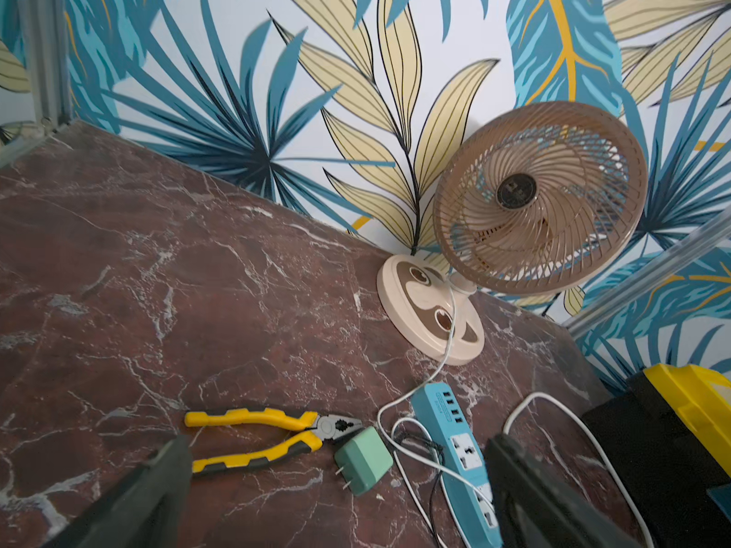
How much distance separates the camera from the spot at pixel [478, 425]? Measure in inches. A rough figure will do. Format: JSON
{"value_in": 18}
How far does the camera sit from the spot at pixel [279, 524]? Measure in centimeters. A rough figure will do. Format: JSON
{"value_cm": 25}
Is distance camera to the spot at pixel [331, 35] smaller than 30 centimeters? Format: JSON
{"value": false}
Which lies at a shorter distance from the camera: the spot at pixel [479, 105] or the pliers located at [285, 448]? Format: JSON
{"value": "pliers located at [285, 448]"}
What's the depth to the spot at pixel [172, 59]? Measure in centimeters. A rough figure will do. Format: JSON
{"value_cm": 42}
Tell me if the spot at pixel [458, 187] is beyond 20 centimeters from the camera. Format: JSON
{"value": true}
